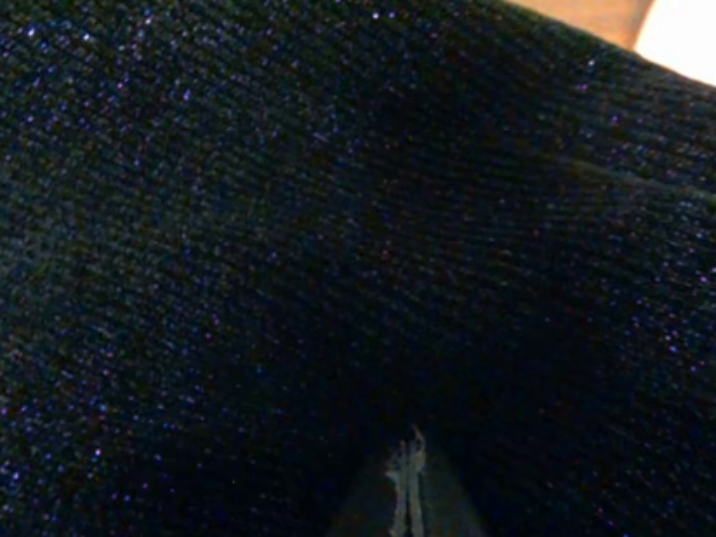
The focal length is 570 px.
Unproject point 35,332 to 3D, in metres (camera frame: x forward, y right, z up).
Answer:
(0.116, -0.063, -0.013)

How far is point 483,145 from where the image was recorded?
0.122 metres

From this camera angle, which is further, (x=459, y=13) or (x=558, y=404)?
(x=459, y=13)

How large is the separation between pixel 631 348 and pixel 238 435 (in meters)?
0.074

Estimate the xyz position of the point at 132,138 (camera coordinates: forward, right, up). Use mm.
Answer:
(130, -50, 29)

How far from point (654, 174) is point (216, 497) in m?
0.106

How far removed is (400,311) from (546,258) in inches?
1.20

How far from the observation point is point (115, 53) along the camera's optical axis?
13.5 cm

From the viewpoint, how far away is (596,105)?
12.0cm

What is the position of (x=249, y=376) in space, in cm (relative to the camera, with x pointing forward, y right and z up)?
(10.8, -2.0, -2.0)

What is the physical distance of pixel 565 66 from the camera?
0.122m

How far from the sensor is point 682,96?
0.117 metres

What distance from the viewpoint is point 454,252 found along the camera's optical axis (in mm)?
111

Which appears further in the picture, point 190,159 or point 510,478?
point 190,159

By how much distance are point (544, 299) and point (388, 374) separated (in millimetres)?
33

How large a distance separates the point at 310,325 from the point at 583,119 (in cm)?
7.4

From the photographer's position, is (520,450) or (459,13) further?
(459,13)

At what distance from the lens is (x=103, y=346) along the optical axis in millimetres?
113

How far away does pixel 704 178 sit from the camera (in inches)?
4.37

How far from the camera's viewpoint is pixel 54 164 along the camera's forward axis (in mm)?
131

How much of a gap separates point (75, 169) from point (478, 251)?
9.0 cm
